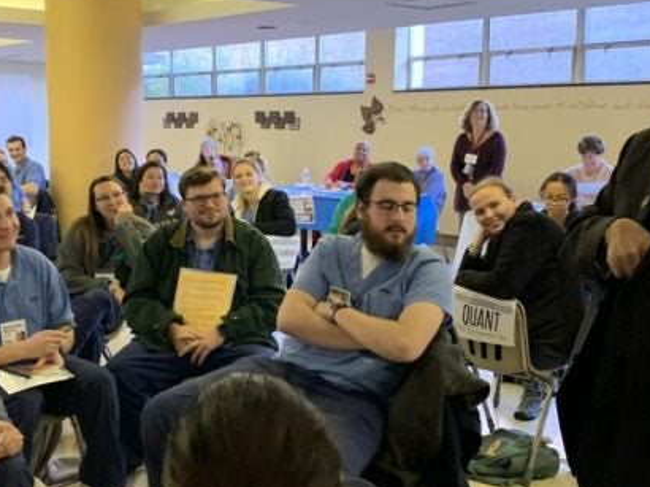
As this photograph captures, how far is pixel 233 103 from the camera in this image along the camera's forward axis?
534 inches

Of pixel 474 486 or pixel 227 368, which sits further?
pixel 474 486

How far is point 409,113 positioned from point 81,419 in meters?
8.55

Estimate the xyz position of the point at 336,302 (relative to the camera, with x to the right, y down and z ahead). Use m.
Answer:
(0.04, 0.18, 2.62)

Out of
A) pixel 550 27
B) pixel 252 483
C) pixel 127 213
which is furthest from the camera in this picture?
pixel 550 27

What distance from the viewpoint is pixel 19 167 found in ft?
26.4

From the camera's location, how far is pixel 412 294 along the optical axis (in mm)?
2549

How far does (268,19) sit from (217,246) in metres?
6.19

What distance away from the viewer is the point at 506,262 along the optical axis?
142 inches

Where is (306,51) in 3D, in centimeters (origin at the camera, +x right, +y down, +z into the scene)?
(-28, -284, 1253)

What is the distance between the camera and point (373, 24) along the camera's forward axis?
31.0 feet

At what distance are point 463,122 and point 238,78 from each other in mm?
6825

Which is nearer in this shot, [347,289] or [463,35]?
[347,289]

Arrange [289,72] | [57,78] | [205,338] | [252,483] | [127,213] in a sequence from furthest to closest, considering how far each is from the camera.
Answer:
1. [289,72]
2. [57,78]
3. [127,213]
4. [205,338]
5. [252,483]

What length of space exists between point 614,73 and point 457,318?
6.35 metres

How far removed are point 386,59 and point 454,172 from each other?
356 cm

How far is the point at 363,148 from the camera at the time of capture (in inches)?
342

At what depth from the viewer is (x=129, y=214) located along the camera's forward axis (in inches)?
178

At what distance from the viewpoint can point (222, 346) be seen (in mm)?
3170

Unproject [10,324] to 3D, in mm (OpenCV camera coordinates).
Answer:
(-1081, 278, 2825)

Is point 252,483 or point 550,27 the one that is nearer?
point 252,483

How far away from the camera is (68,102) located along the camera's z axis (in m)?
7.33

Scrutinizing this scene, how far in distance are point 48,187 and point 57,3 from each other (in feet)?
5.54
